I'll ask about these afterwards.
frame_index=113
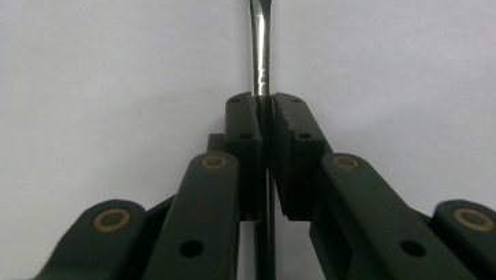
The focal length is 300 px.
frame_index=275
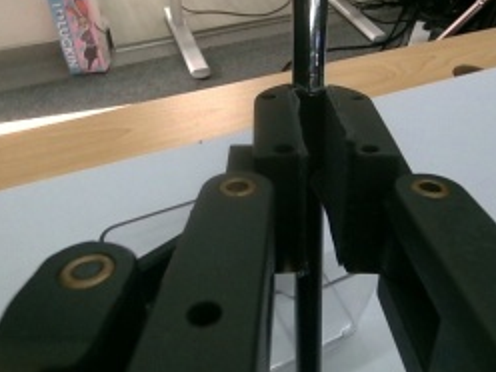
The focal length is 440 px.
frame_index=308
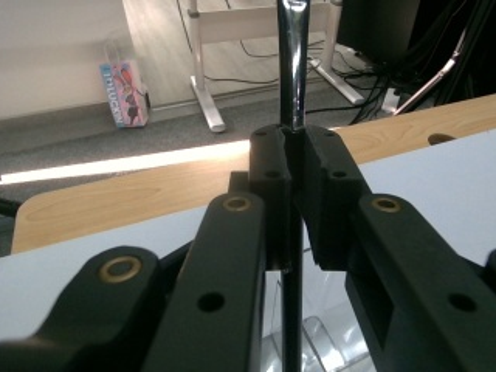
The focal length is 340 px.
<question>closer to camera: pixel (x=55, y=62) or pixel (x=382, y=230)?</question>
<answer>Pixel (x=382, y=230)</answer>
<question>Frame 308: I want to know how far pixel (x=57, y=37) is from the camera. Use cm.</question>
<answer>Approximately 144.7 cm</answer>
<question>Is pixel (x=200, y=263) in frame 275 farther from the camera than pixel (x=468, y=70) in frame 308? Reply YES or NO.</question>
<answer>NO</answer>
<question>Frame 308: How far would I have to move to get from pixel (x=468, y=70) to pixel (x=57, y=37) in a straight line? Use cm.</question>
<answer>Approximately 169.7 cm</answer>
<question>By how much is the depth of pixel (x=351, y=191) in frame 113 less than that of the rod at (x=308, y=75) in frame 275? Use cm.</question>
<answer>3.8 cm</answer>
